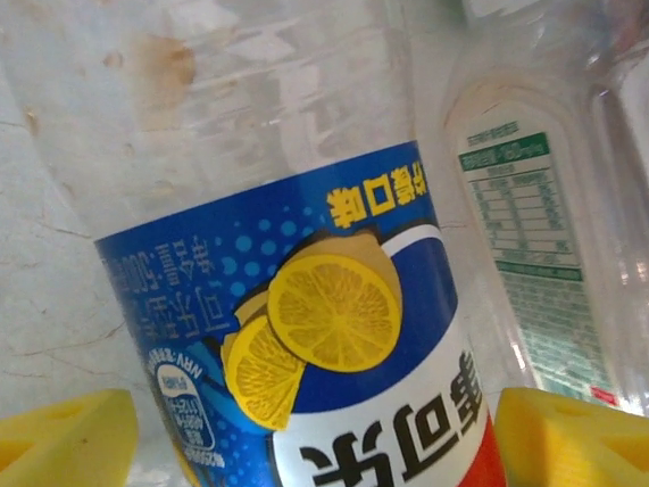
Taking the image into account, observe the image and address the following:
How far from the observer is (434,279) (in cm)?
6.7

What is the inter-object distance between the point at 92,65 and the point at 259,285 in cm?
7.4

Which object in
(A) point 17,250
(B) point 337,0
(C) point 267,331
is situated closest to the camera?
(C) point 267,331

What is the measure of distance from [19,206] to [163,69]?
0.144ft

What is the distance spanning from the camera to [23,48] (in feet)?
0.31

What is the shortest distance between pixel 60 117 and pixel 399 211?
0.261 feet

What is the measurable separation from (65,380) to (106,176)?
0.151 feet

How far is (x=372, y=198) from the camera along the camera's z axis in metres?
0.06

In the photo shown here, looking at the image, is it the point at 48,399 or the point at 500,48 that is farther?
the point at 500,48

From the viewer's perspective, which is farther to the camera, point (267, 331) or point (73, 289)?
point (73, 289)

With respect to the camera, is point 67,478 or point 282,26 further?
point 282,26

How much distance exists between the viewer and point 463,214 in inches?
5.03

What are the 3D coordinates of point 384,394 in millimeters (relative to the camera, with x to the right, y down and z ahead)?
(8, 21, 63)

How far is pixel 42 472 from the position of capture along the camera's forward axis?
0.06m

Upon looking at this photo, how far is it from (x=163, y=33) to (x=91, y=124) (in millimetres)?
27

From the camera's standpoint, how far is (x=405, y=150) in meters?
0.07

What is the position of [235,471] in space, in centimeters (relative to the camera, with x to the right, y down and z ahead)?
(-1.3, 3.4, 6.5)

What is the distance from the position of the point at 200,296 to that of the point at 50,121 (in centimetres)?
6.5

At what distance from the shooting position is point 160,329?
65 mm

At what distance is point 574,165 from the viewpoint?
8.5 cm

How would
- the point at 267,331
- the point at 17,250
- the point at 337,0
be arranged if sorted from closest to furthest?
1. the point at 267,331
2. the point at 17,250
3. the point at 337,0

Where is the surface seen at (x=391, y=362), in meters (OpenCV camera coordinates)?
(0.009, 0.017, 0.063)

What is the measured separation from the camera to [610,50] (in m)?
0.11
